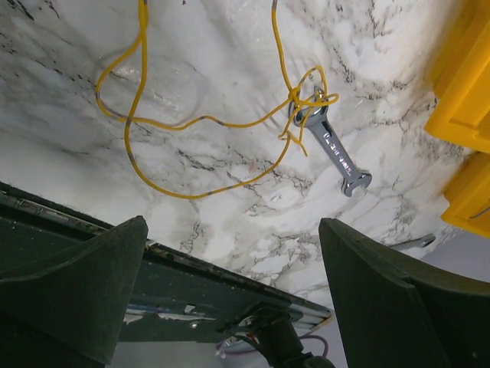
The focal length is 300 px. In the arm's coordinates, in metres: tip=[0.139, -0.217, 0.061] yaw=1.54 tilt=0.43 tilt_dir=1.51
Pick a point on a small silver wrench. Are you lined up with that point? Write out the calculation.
Small silver wrench: pixel (317, 123)
Going straight down, the gripper lands at: (201, 159)
Gap right in the image: about 0.077 m
Gap up in the image: about 0.005 m
Image right, in the arm's axes = (cos(yaw), sin(yaw)) = (cos(1.54), sin(1.54)) = (0.031, 1.000)
Image up, in the arm's axes = (-sin(yaw), cos(yaw)) = (-1.000, 0.031)
Move = gap right * image right + gap up * image up = 0.077 * (0.031, 1.000) + 0.005 * (-1.000, 0.031) = (-0.003, 0.077) m
Target = tip + move = (0.139, -0.217) + (-0.003, 0.077) = (0.136, -0.140) m
Length of the move = sqrt((-0.003)^2 + 0.077^2) = 0.077 m
Lined up (within 0.02 m)? 0.077 >= 0.02, so no
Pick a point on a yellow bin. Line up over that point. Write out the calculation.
Yellow bin: pixel (460, 73)
Going straight down, the gripper lands at: (201, 159)
Gap right in the image: about 0.154 m
Gap up in the image: about 0.035 m
Image right, in the arm's axes = (cos(yaw), sin(yaw)) = (cos(1.54), sin(1.54)) = (0.031, 1.000)
Image up, in the arm's axes = (-sin(yaw), cos(yaw)) = (-1.000, 0.031)
Move = gap right * image right + gap up * image up = 0.154 * (0.031, 1.000) + 0.035 * (-1.000, 0.031) = (-0.030, 0.155) m
Target = tip + move = (0.139, -0.217) + (-0.030, 0.155) = (0.109, -0.062) m
Length of the move = sqrt((-0.030)^2 + 0.155^2) = 0.158 m
Lined up before the move (within 0.02 m)? 0.158 >= 0.02, so no
